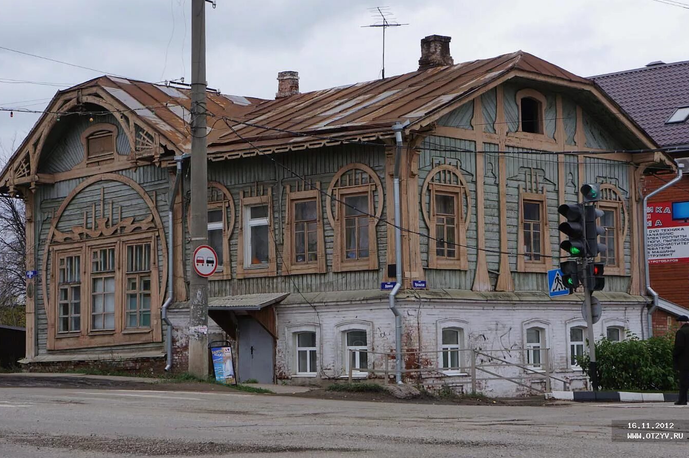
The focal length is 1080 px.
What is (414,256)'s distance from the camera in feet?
76.1

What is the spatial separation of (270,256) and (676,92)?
60.1 feet

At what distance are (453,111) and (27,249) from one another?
45.1 ft

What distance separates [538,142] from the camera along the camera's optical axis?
26306 millimetres

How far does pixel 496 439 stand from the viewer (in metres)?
11.0

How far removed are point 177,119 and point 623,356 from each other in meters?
12.9

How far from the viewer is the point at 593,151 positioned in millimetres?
27418

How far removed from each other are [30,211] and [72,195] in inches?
75.0

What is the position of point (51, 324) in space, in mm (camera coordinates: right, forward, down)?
(-8216, 30344, 2681)

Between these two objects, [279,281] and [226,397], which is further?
[279,281]

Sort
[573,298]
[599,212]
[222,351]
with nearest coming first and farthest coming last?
[599,212] < [222,351] < [573,298]

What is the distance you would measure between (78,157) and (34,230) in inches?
105

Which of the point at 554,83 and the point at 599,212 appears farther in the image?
the point at 554,83

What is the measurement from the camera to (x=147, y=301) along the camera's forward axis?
28241 millimetres

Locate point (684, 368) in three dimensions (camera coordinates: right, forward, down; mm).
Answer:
(5568, 17743, 2284)

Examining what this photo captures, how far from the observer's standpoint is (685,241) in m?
34.3

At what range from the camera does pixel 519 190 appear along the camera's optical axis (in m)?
25.8

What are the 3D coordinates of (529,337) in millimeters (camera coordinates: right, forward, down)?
(4373, 25631, 2556)

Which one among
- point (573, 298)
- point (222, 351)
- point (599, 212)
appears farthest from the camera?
point (573, 298)

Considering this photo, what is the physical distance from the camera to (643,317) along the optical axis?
28.1 meters

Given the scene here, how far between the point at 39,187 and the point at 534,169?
14.1 m

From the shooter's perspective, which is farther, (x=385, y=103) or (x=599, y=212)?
(x=385, y=103)

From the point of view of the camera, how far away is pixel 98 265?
29363mm
